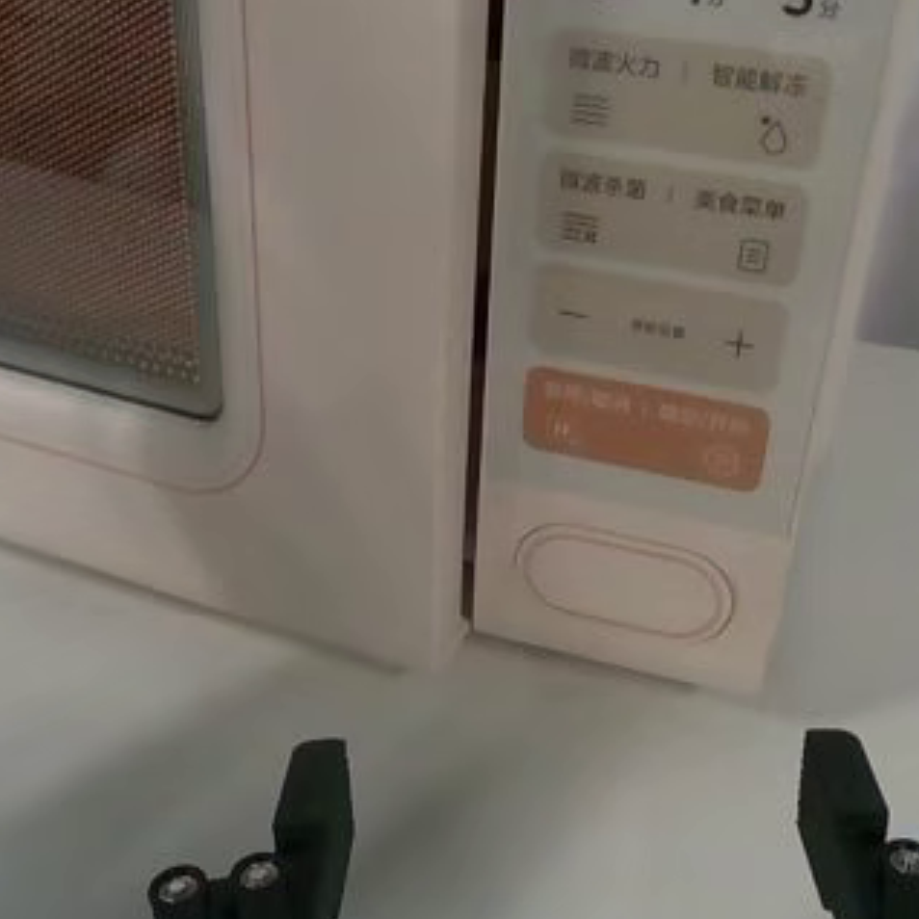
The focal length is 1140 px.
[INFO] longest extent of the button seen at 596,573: 57 mm
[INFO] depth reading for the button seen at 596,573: 298 mm
